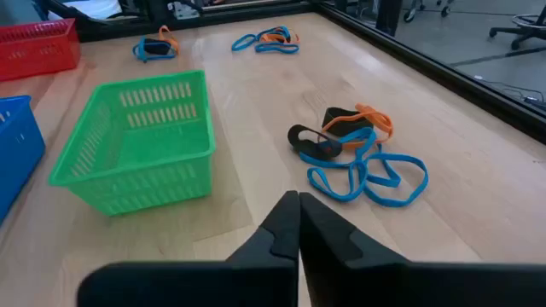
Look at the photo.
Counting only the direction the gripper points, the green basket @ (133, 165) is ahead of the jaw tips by 8.3 centimetres.
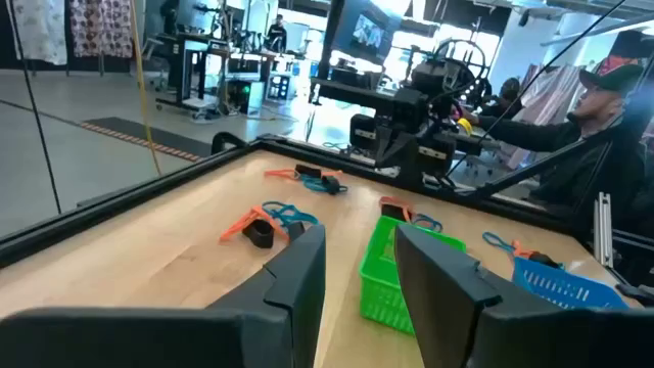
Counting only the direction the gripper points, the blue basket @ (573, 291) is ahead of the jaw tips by 23.9 centimetres.
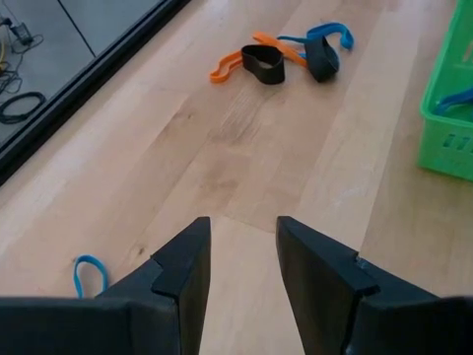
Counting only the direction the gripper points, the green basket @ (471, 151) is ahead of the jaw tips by 8.5 centimetres.
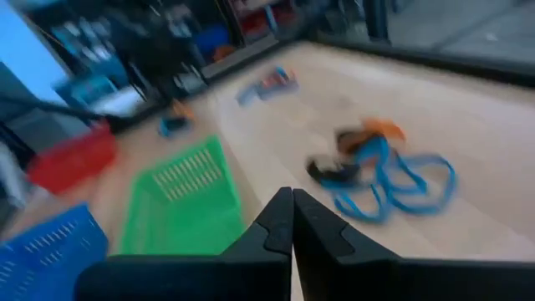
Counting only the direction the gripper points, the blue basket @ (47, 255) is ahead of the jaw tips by 16.7 centimetres.
